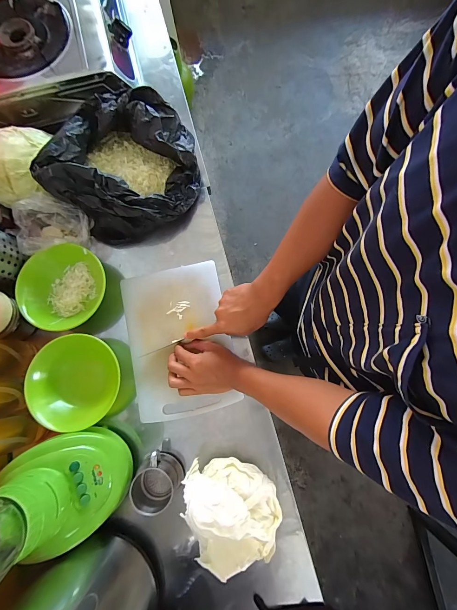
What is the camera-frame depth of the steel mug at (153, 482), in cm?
51.7
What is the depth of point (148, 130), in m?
0.520
